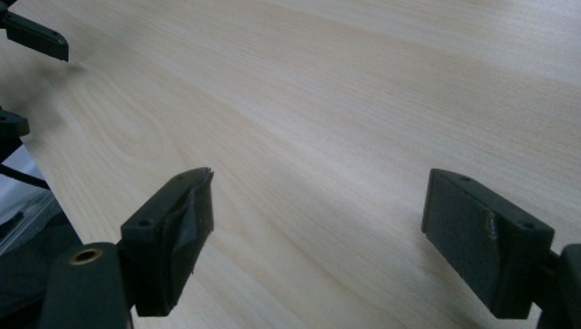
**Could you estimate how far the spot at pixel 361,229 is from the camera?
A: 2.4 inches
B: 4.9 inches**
B

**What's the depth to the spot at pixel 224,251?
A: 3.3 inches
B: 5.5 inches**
B

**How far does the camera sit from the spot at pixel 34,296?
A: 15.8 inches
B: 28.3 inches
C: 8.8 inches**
C

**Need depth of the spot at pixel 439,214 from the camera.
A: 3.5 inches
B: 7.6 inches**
A

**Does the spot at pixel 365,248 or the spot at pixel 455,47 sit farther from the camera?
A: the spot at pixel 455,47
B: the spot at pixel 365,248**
A

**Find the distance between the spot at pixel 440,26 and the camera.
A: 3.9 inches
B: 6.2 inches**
B

